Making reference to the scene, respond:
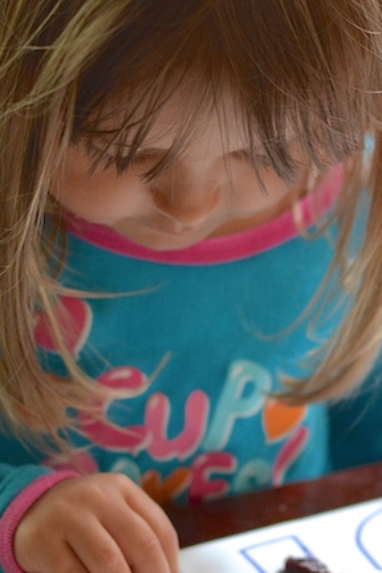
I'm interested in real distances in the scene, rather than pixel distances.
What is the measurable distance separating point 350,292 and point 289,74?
298 millimetres

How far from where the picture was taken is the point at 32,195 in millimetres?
754

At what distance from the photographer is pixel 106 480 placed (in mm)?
774

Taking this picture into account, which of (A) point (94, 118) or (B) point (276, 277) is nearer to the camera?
(A) point (94, 118)

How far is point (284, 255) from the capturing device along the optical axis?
1.00m

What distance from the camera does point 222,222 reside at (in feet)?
3.01

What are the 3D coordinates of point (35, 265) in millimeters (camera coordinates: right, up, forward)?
(-85, 11, 800)

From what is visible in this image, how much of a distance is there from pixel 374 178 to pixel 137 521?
279mm

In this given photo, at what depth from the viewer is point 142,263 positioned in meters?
0.95

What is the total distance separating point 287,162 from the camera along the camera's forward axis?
0.74 meters

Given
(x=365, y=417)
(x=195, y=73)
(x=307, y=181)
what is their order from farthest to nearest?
(x=365, y=417), (x=307, y=181), (x=195, y=73)

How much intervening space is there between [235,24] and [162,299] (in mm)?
313

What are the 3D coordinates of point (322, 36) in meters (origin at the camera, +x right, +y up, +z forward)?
(0.06, 0.12, 0.71)

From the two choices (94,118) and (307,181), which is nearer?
(94,118)

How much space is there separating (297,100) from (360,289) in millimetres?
262

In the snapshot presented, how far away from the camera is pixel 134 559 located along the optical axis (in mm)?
743

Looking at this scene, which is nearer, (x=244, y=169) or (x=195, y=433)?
(x=244, y=169)

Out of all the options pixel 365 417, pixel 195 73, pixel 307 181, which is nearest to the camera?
pixel 195 73

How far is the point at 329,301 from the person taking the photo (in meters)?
1.01

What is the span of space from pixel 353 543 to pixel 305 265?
9.7 inches

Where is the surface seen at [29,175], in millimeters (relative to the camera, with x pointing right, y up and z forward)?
(-81, 56, 746)

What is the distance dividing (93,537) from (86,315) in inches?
9.0

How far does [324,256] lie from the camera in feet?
3.31
